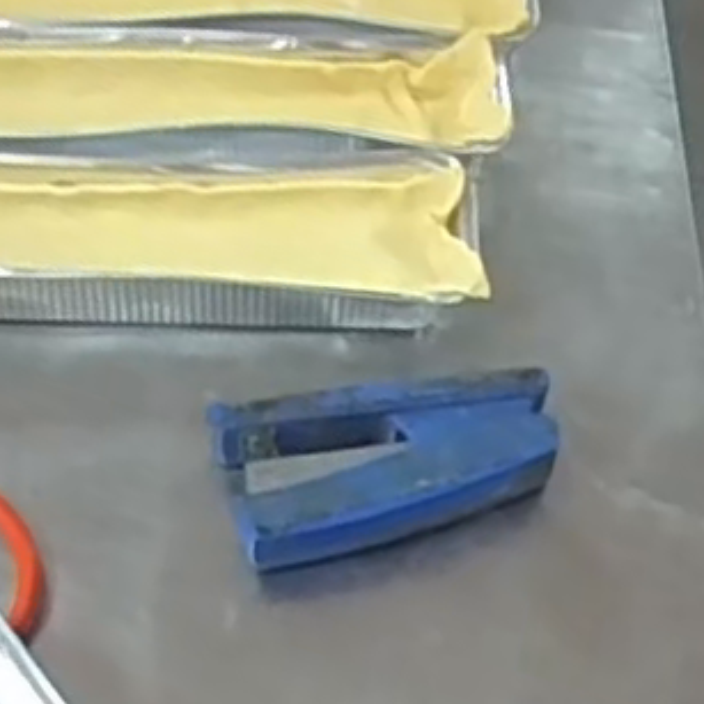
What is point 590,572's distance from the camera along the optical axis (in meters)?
0.50

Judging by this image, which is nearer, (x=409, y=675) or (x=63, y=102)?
(x=409, y=675)

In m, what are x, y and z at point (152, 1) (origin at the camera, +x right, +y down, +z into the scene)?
(-0.089, -0.157, 0.664)

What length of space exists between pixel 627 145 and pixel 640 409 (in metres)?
0.14

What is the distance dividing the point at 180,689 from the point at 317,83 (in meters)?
0.27

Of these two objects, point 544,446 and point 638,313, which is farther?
point 638,313

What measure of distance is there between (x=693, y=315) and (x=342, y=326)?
0.14 meters

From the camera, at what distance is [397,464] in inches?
19.32

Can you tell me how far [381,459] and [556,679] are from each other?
0.310 ft

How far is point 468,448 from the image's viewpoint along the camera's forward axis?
49.8cm

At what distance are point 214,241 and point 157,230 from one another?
23 mm

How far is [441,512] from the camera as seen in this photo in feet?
1.62

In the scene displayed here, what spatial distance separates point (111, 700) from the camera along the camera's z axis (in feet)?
1.52

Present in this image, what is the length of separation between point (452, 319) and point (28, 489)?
172 mm

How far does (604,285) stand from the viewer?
1.878ft

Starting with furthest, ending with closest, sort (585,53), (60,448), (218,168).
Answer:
1. (585,53)
2. (218,168)
3. (60,448)

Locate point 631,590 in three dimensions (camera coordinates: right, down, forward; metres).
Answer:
(0.098, 0.083, 0.499)

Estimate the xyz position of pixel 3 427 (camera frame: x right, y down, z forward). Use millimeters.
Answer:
(-126, 28, 526)

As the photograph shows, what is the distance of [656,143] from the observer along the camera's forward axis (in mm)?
624

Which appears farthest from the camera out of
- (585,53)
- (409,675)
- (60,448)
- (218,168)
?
(585,53)

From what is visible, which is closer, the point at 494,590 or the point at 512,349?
the point at 494,590

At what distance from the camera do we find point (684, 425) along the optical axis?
0.54 metres

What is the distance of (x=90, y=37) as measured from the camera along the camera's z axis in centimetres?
60.9
